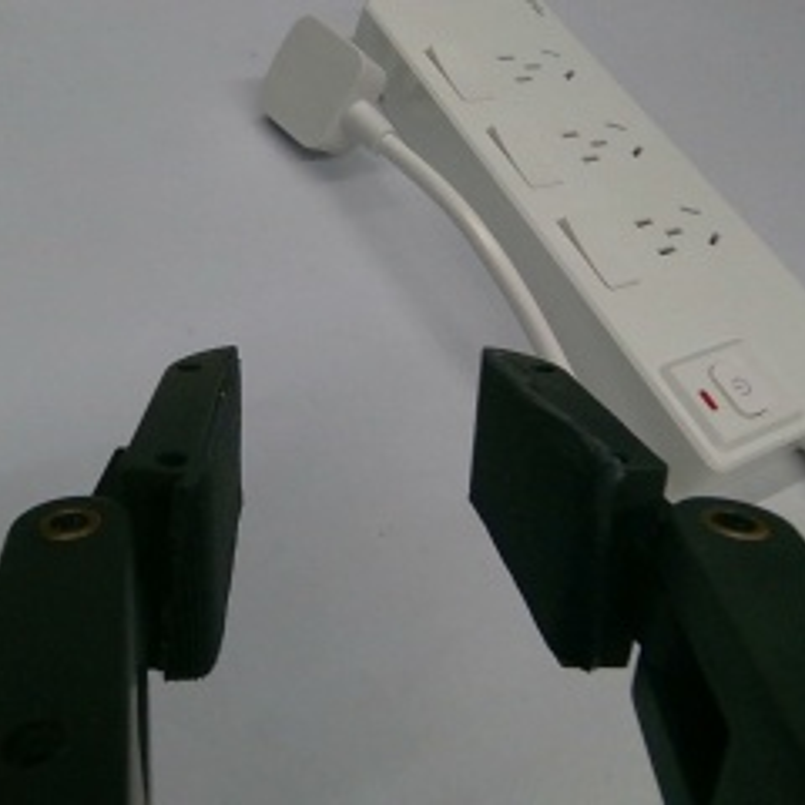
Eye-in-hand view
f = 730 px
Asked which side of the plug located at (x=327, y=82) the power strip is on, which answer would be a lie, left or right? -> Left
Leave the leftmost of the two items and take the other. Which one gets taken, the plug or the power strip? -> The power strip
